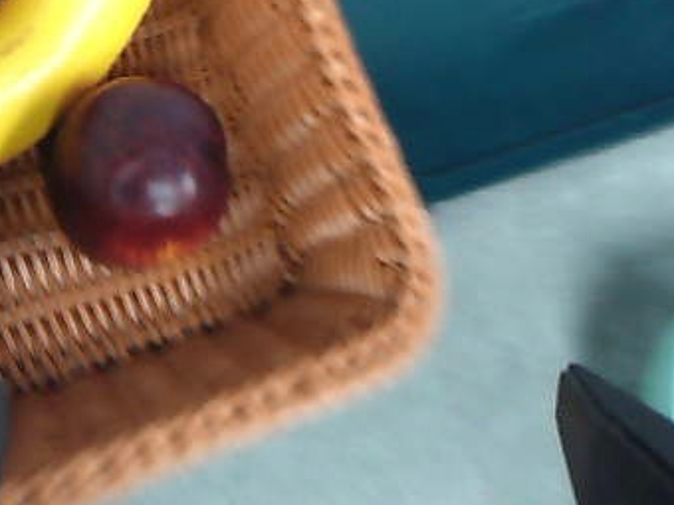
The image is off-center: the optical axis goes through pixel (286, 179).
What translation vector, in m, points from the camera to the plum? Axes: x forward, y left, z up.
0.273, 0.045, 0.002
